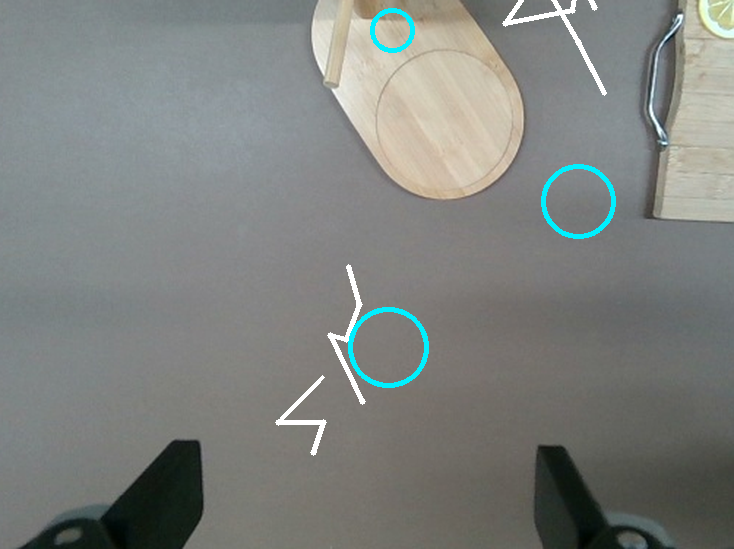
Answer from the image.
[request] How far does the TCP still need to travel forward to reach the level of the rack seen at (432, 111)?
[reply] ~34.3 cm
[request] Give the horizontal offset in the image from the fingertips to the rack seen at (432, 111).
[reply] 3.3 cm to the right
